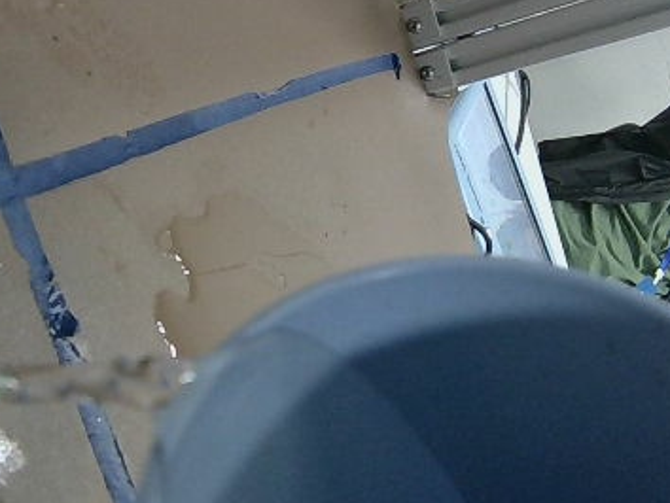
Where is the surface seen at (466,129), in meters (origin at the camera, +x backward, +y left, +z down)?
(-0.910, -0.138, -0.128)

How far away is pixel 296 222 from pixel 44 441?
0.598 feet

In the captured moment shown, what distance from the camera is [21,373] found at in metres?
0.257

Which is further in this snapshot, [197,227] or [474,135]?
[474,135]

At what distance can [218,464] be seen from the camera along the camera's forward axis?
16.9 centimetres

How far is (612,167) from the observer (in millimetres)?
1744

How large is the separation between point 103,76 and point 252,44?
0.370 ft

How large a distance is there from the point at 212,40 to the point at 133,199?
10.0 centimetres

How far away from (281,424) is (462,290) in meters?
0.046

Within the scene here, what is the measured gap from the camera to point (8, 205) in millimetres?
266

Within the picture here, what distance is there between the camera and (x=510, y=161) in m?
1.031

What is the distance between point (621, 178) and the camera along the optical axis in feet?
5.711

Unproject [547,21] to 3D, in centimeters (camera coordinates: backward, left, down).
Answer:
(-54.4, -13.4, -14.5)

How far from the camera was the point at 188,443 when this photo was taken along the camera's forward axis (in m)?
0.165

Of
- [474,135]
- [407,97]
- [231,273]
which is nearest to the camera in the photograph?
[231,273]

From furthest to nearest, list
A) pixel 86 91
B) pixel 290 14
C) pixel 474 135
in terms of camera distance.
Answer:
pixel 474 135 > pixel 290 14 > pixel 86 91

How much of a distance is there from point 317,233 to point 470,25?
0.214m

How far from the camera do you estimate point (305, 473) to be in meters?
0.180

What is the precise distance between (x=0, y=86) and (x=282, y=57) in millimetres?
185

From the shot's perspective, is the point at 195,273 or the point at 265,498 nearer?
the point at 265,498

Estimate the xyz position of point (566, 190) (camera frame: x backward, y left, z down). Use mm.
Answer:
(-1762, -471, -125)

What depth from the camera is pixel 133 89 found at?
32.8 cm

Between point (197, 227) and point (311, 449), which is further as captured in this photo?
point (197, 227)
